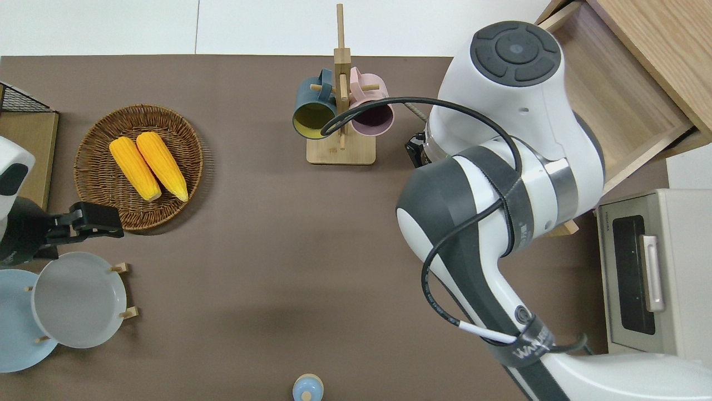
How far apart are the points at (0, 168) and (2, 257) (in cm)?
9.3
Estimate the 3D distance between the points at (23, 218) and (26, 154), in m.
0.07
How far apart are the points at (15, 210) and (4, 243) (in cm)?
3.3
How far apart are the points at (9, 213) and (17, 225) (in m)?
0.01
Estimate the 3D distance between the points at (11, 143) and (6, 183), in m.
0.04
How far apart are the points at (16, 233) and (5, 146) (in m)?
0.08
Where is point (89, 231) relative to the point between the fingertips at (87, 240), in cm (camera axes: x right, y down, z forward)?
4.4, -1.7, -5.9
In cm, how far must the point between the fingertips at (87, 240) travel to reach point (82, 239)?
7.9
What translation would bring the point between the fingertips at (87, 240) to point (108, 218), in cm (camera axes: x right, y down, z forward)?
6.0, -3.3, -4.9
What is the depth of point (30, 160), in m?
0.35
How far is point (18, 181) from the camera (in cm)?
35.2
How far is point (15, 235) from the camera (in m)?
0.37
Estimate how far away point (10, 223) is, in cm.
36.5
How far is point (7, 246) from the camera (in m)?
0.37
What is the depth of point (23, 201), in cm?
39.1
